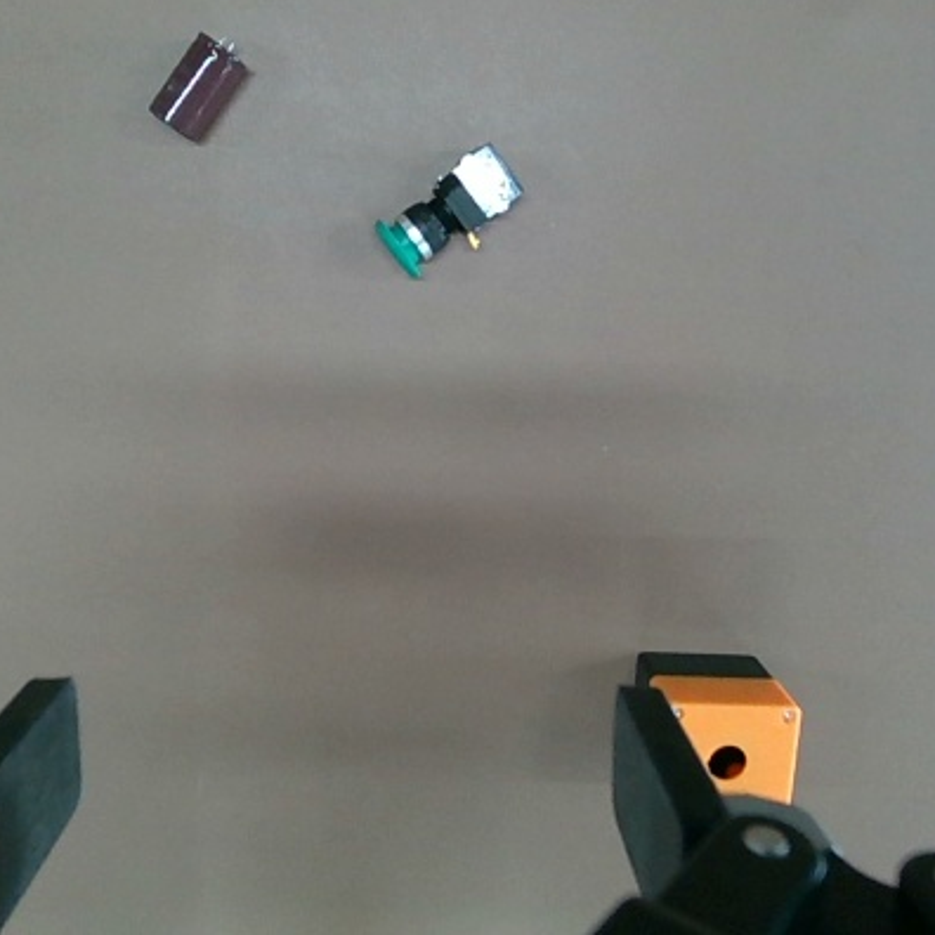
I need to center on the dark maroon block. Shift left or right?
left

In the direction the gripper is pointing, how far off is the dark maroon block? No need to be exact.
0.35 m

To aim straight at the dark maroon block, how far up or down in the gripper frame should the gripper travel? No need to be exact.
up: 0.18 m

